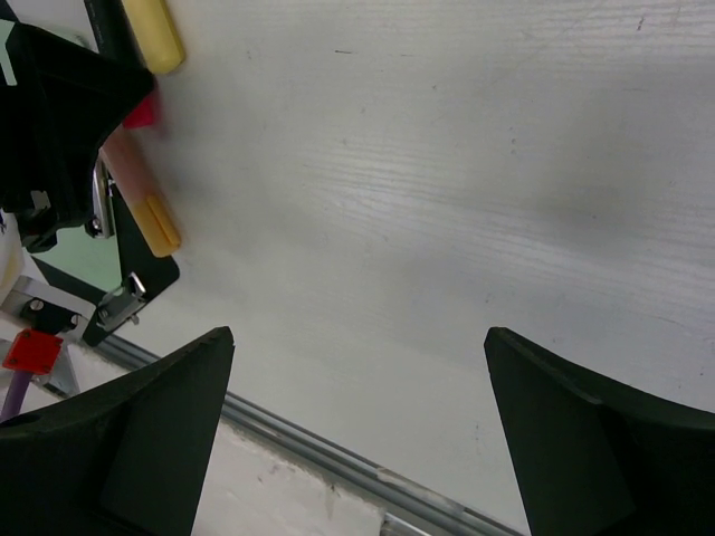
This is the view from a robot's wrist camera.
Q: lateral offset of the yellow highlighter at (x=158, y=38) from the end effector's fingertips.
Left by 11.6 centimeters
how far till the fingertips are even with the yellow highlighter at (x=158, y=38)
18.9 centimeters
